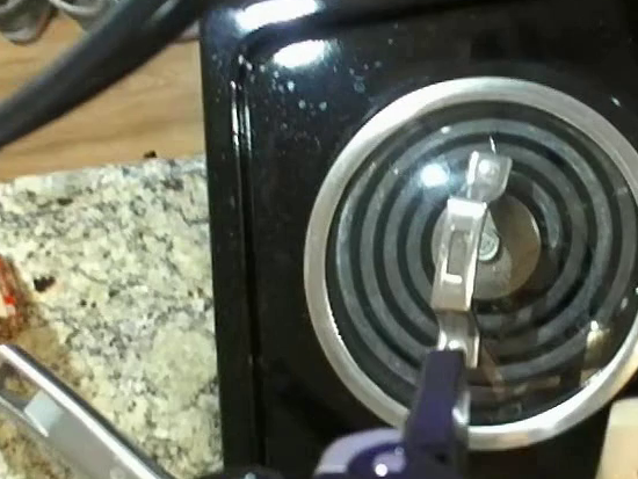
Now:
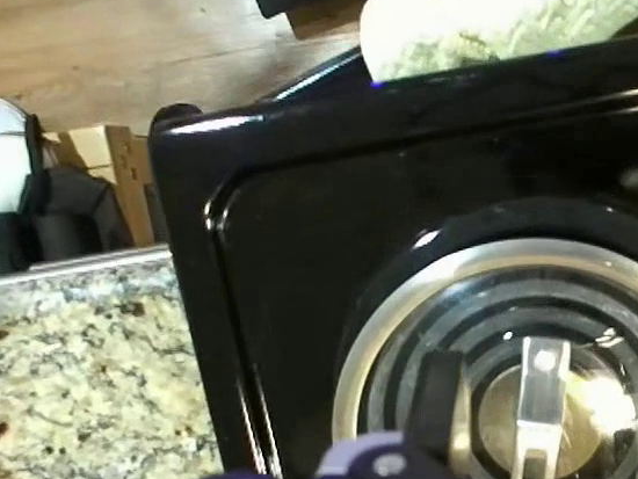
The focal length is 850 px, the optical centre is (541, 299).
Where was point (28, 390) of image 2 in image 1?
[77, 250]
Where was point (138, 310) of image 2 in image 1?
[178, 185]
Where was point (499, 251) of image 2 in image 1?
[460, 88]
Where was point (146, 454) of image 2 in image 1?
[161, 311]
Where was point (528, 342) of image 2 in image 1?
[474, 157]
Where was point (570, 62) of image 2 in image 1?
out of view
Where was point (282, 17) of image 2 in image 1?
hidden
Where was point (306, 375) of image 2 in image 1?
[294, 205]
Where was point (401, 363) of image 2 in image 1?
[371, 187]
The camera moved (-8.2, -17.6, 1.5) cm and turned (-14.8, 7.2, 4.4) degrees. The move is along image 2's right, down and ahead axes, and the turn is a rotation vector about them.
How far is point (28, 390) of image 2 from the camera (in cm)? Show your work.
Same point in image 1: (77, 250)
Lens distortion: small
With the camera's turn undone = (77, 250) rotated by (14.8, -7.2, -4.4) degrees = (-112, 53)
Shift in y = 53 − 390 = -337 px
Pixels from centre = 53 − 299 = -246 px
Depth = (focal length × move down − pixels from centre × move ahead) / shift = (850 × (-17.6) − (-246) × 1.5) / (-337) = (-14960 − (-369)) / (-337) = -14591 / (-337) = 43.3 cm
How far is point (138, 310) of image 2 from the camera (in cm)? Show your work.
Same point in image 1: (178, 185)
Lens distortion: small
With the camera's turn undone = (178, 185) rotated by (14.8, -7.2, -4.4) degrees = (-7, -31)
Shift in y = -31 − 310 = -341 px
Pixels from centre = -31 − 299 = -330 px
Depth = (focal length × move down − pixels from centre × move ahead) / shift = (850 × (-17.6) − (-330) × 1.5) / (-341) = (-14960 − (-495)) / (-341) = -14465 / (-341) = 42.4 cm
